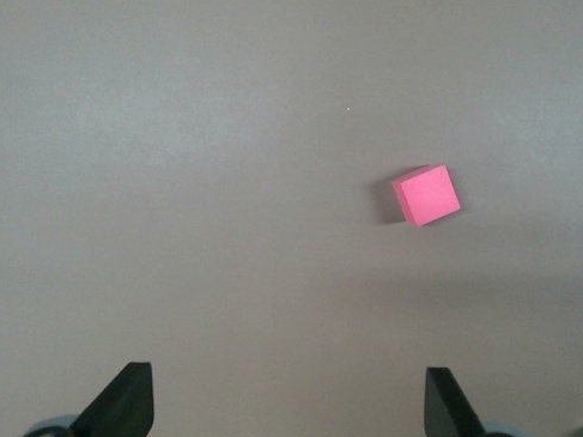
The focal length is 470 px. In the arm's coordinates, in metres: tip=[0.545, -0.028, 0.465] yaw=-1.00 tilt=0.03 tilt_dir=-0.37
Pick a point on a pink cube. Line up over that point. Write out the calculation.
Pink cube: pixel (427, 194)
Where the gripper would land: (304, 237)
Error right in the picture ≈ 0.153 m
Error up in the picture ≈ 0.057 m
Picture right, in the arm's axes = (cos(yaw), sin(yaw)) = (cos(-1.00), sin(-1.00)) = (0.540, -0.841)
Picture up, in the arm's axes = (-sin(yaw), cos(yaw)) = (0.841, 0.540)
Move = error right × picture right + error up × picture up = 0.153 × (0.540, -0.841) + 0.057 × (0.841, 0.540) = (0.131, -0.098) m
Goal = tip + move = (0.545, -0.028) + (0.131, -0.098) = (0.676, -0.126) m
Length of the move = √(0.131² + (-0.098)²) = 0.164 m
Already lined up (within 0.02 m)? 0.164 ≥ 0.02, so no
